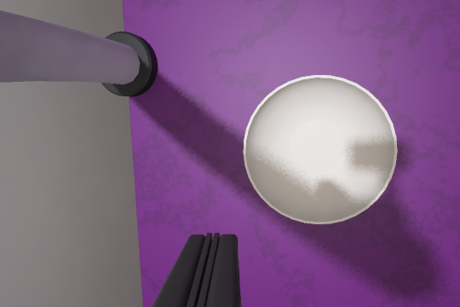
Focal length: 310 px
Operator: how much do i slide the jaws over and up or down so they're lined up on the spot at pixel (206, 102)
(Unit: millimetres) Number only. Count right and up as positive.
Robot: -56, 3
Operator: how much do i slide the jaws over and up or down so they're lined up on the spot at pixel (349, 30)
(Unit: millimetres) Number only. Positive means right and up.
Robot: 134, 98
Operator: Horizontal alignment with the bowl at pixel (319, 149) requires moving which way, left or right?
Robot: right
Operator: How far is the spot at pixel (433, 223) laterally from where the fingertips are in millimetres? Number only. Positive means right.
Robot: 249
